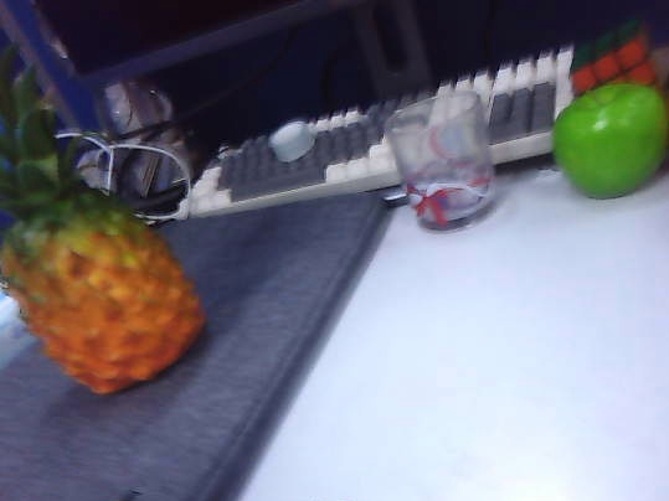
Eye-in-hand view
closer: the pineapple located at (99, 288) or the green apple located at (613, 130) ... The pineapple
the cup located at (436, 135) measured width ... 70mm
Euclidean distance the green apple located at (613, 130) to the pineapple located at (99, 288) ... 345mm
